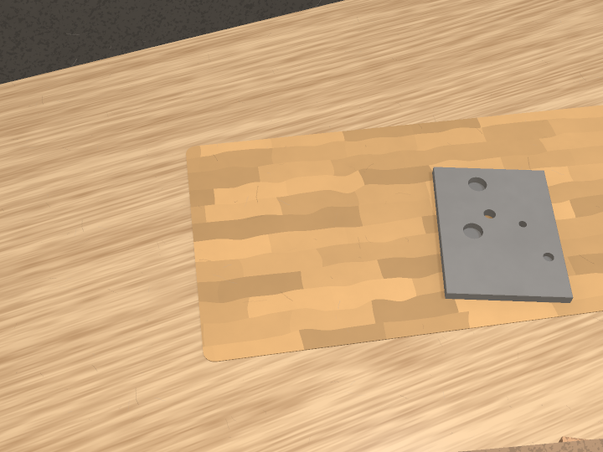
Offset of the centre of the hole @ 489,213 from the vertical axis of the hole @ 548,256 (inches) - 3 inches
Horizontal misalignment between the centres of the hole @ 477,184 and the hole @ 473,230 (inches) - 3 inches
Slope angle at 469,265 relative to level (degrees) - 0°
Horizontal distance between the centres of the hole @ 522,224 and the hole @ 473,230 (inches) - 2 inches
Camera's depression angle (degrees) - 51°
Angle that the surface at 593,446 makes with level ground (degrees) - 30°
